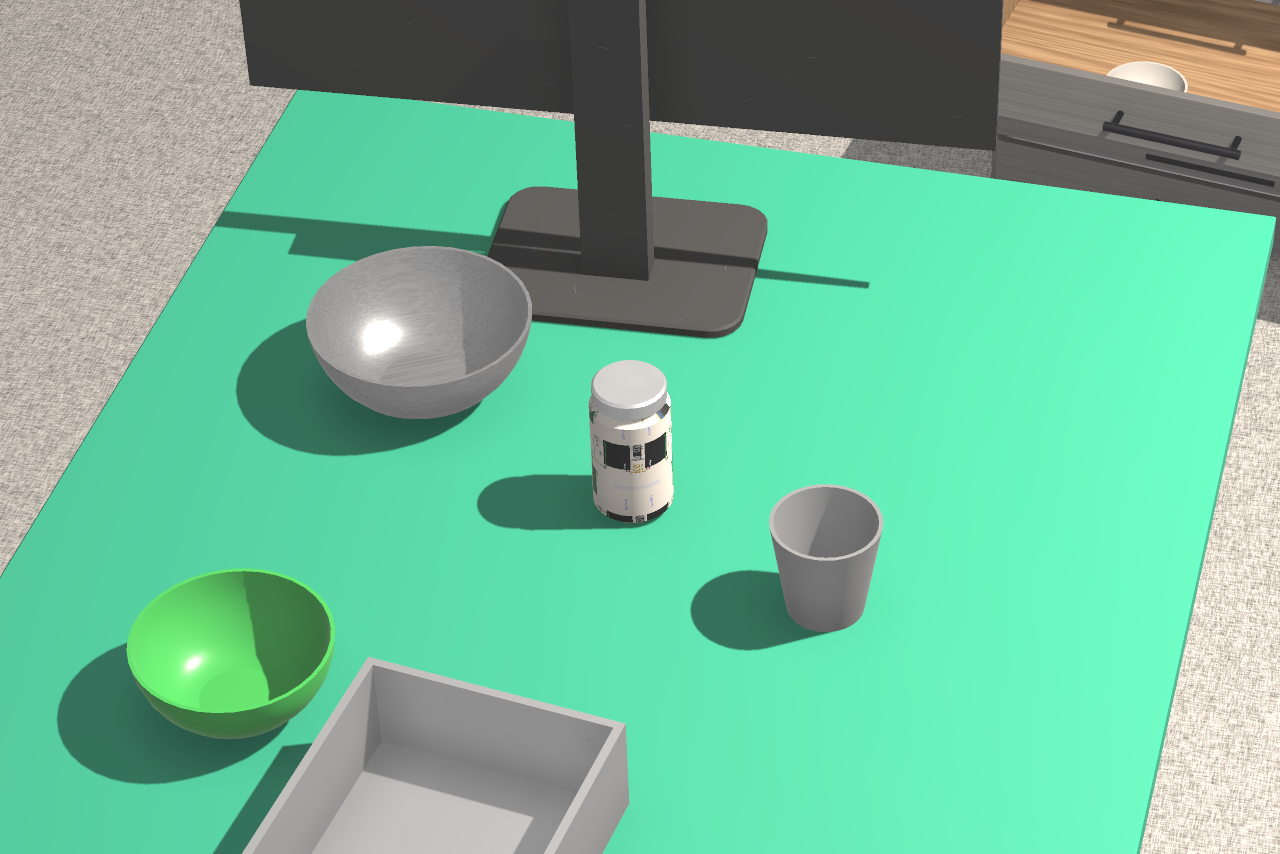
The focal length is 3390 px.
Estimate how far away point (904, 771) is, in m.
2.327
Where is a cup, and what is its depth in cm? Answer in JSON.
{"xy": [825, 553], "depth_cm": 246.2}
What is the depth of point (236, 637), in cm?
242.7
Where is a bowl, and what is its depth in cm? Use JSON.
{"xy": [420, 329], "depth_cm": 269.4}
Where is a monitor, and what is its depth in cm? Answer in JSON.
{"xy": [634, 82], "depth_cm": 261.4}
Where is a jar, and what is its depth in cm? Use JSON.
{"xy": [631, 441], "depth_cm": 247.0}
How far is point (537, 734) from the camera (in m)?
2.293
